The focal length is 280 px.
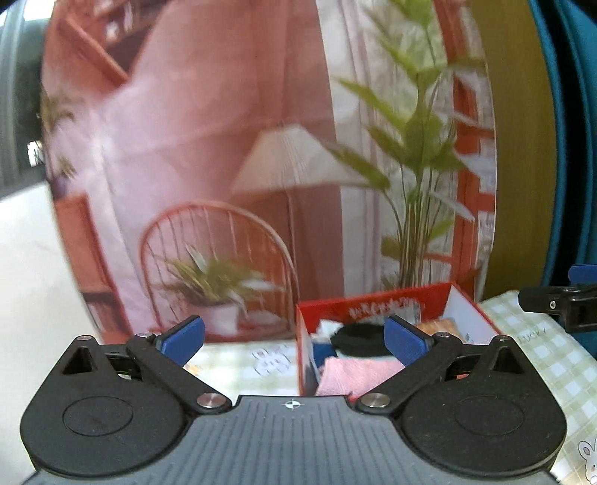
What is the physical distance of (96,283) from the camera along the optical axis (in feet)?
2.264

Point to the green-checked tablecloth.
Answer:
[549,354]

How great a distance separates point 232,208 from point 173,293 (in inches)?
11.10

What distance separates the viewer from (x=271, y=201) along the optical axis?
557 millimetres

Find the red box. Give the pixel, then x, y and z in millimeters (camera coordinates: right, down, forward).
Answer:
(396, 299), at (185, 90, 477)

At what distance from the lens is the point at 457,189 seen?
1.759ft

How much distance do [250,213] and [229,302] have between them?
222 millimetres

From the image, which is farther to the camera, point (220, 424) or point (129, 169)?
point (129, 169)

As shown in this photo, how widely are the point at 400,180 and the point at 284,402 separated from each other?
0.563 m

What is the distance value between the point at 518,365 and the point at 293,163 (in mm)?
515

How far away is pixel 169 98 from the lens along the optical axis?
1.621 feet

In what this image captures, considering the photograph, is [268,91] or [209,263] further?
[209,263]

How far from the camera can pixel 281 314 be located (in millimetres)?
662

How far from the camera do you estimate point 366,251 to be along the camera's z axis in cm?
61.1

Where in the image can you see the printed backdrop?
(224, 149)

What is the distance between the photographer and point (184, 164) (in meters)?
0.544

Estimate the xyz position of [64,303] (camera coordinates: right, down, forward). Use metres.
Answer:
(-0.880, 0.209, 0.789)

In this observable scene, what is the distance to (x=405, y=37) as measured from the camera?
416mm

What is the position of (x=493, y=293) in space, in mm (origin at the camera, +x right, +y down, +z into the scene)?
(563, 123, 630)
